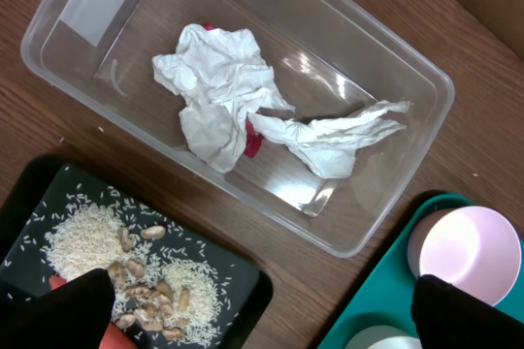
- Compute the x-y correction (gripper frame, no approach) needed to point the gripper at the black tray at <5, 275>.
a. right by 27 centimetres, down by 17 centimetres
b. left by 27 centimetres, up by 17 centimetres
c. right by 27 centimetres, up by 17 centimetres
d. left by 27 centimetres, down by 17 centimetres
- d.
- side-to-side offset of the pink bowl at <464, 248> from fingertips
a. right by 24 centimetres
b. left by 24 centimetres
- a.
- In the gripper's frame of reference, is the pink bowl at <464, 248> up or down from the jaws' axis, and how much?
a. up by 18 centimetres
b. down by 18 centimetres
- b.
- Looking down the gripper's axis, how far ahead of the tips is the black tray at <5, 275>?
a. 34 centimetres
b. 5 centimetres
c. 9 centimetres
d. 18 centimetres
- d.
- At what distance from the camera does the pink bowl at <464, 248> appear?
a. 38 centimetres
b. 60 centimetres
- a.
